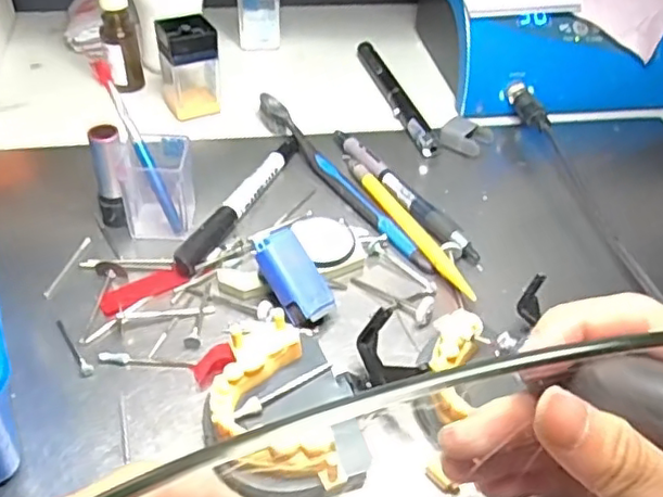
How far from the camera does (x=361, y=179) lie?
40.9 cm

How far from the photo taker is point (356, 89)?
0.511 m

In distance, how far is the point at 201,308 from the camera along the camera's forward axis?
12.83 inches

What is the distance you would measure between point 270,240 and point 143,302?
0.243 ft

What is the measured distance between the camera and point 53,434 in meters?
0.276

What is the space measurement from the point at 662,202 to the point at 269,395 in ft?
0.964

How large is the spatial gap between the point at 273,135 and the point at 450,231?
0.153 meters

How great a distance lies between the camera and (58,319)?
0.322m

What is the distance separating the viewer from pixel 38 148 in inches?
16.25

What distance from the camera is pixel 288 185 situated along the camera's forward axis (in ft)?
1.352

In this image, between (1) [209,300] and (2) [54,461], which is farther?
(1) [209,300]

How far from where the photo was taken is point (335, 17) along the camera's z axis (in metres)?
0.600

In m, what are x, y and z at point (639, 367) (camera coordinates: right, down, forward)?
(0.092, 0.036, 0.196)

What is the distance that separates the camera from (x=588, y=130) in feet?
1.582

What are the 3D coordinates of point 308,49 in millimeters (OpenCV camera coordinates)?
(-19, -170, 560)

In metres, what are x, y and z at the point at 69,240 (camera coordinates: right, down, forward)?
(-0.145, -0.005, 0.365)

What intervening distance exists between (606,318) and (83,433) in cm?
21.2

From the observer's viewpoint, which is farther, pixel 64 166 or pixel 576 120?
pixel 576 120

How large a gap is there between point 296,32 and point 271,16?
0.176 feet

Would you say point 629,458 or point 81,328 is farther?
point 81,328

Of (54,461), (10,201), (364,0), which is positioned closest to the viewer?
(54,461)

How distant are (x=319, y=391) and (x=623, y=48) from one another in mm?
352

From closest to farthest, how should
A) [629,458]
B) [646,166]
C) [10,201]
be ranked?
[629,458] < [10,201] < [646,166]
